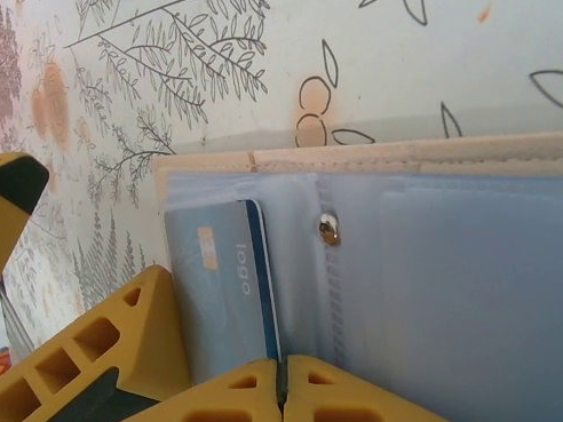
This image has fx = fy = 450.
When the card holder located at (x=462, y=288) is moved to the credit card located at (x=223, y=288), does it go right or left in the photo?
left

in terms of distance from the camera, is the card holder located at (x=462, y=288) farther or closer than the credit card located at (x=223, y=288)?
closer

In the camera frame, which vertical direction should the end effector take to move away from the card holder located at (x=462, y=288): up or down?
down

